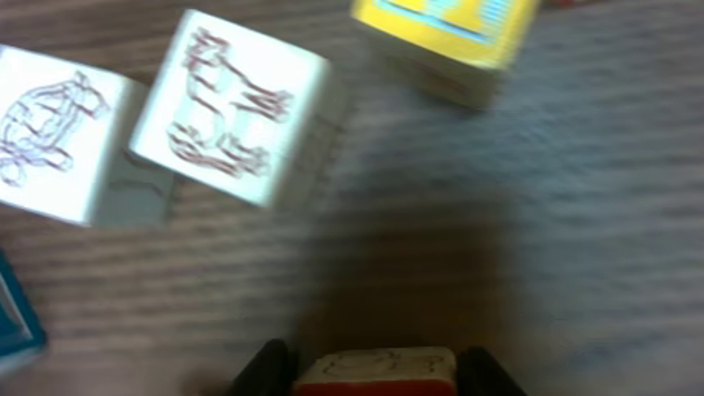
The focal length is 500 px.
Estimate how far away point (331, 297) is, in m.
0.118
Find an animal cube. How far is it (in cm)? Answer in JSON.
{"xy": [47, 163], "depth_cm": 9.7}
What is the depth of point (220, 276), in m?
0.122
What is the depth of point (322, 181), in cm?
12.0
